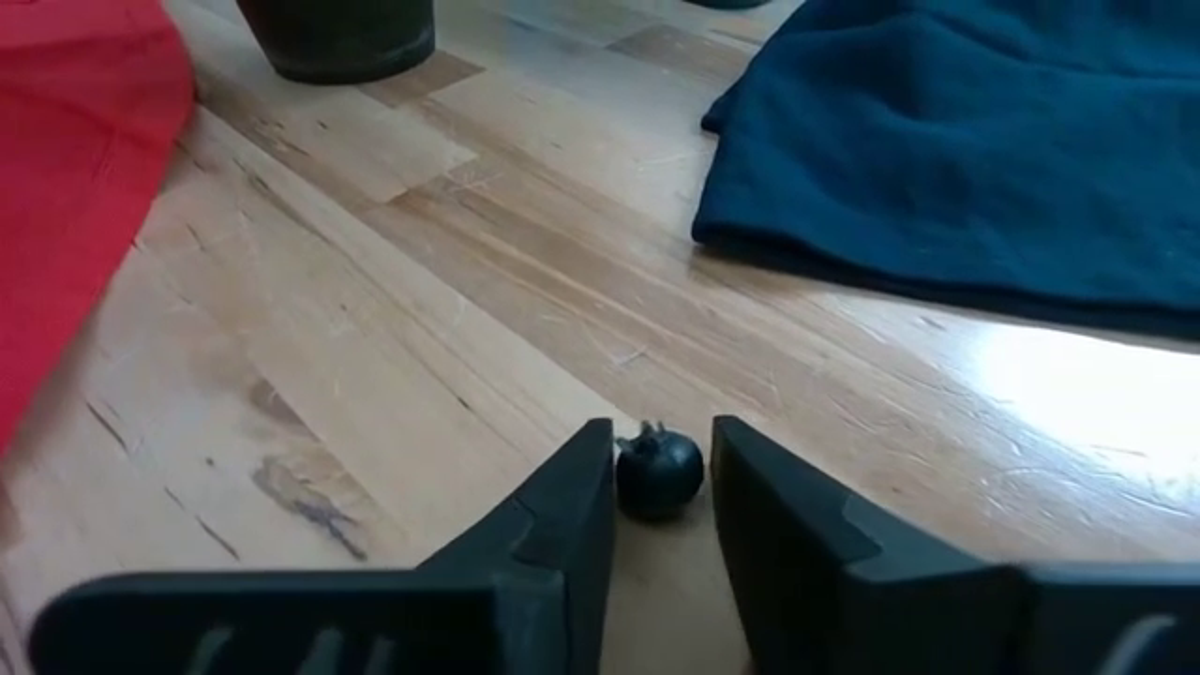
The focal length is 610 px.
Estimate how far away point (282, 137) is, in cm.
20.1
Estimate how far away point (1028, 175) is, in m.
0.17
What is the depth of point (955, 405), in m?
0.12
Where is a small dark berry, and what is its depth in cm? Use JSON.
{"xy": [660, 460], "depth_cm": 10.1}
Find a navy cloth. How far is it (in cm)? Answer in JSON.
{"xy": [957, 162], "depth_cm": 16.9}
